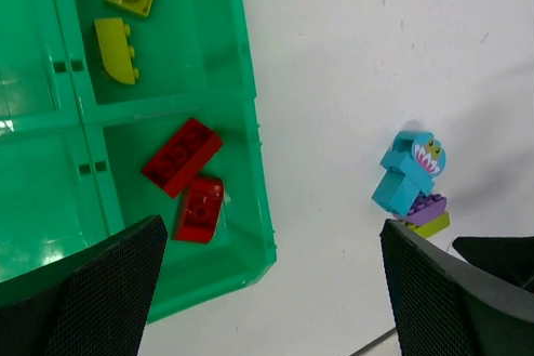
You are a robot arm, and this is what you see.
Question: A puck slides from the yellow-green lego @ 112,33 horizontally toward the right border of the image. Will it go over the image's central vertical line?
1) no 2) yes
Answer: 2

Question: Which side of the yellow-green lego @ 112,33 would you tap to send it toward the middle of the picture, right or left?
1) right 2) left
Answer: 2

